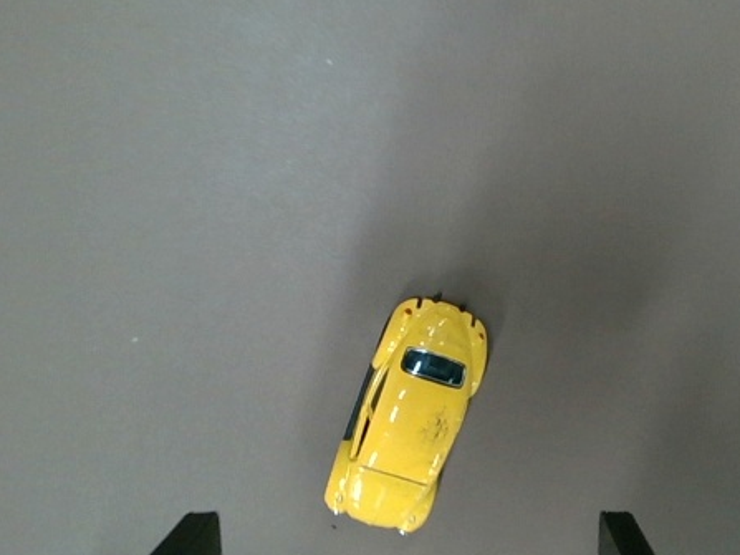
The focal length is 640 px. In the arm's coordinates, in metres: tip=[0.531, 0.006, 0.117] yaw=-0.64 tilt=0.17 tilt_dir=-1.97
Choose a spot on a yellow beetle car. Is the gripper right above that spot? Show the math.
Yellow beetle car: at (422, 381)
Where the gripper would land: (416, 381)
Offset right in the picture ≈ 0.003 m
Offset up in the picture ≈ 0.000 m
Picture right, in the arm's axes = (cos(yaw), sin(yaw)) = (cos(-0.64), sin(-0.64)) = (0.802, -0.597)
Picture up, in the arm's axes = (-sin(yaw), cos(yaw)) = (0.597, 0.802)
Move = offset right · picture right + offset up · picture up = 0.003 · (0.802, -0.597) + 0.000 · (0.597, 0.802) = (0.002, -0.002) m
Goal = tip + move = (0.531, 0.006) + (0.002, -0.002) = (0.533, 0.004) m
Length of the move = √(0.002² + (-0.002)²) = 0.003 m
Lined up (within 0.02 m)? 0.003 < 0.02, so yes
